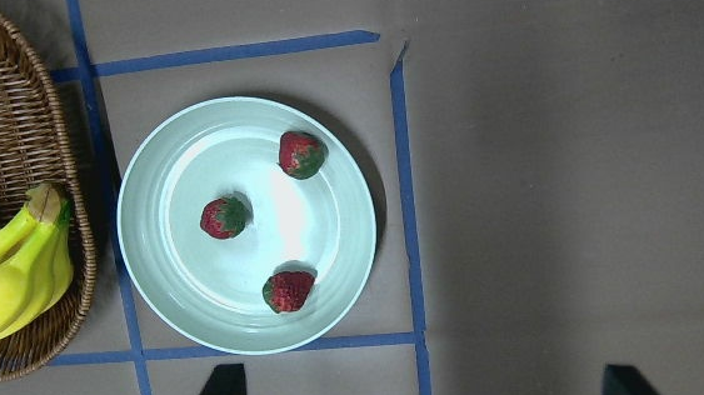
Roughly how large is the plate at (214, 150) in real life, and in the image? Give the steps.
True size ≈ 19.7 cm
Edge pixels: (118, 225), (374, 225)
Apparent size = 374 − 118 = 256 px
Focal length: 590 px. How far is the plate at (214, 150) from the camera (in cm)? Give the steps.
Depth = focal length × true size ÷ apparent size = 590 × 19.7 ÷ 256 = 45.4 cm
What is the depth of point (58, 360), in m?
0.507
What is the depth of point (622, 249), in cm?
44.4
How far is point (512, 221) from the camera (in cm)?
44.8
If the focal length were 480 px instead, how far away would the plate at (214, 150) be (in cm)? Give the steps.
Depth = focal length × true size ÷ apparent size = 480 × 19.7 ÷ 256 = 36.9 cm
